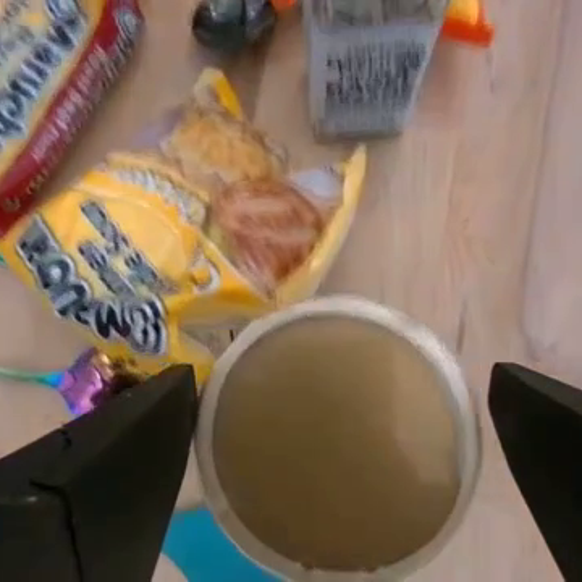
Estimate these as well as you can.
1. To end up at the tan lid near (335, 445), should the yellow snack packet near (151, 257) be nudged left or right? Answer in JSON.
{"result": "right"}
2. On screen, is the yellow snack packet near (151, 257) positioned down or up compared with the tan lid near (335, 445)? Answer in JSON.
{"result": "up"}
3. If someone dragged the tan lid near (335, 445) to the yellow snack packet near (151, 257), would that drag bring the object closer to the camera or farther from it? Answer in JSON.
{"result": "farther"}
